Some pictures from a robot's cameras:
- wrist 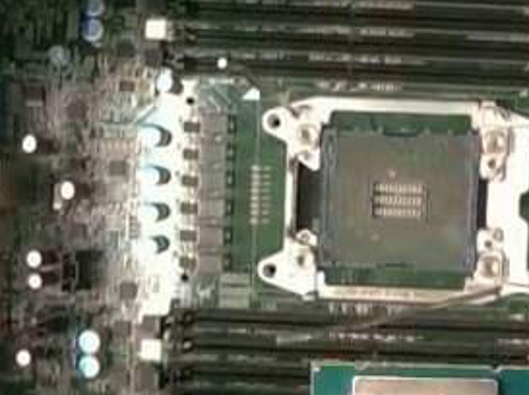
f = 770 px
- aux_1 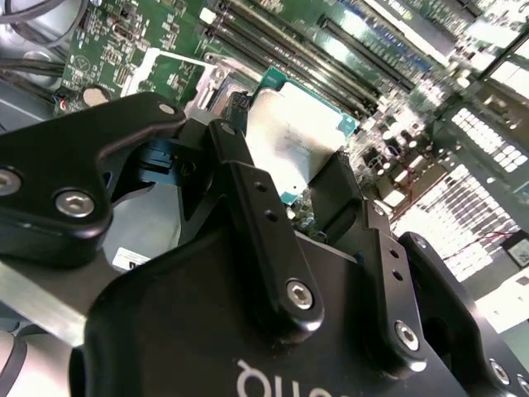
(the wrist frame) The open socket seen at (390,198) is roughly 0.086 m across.
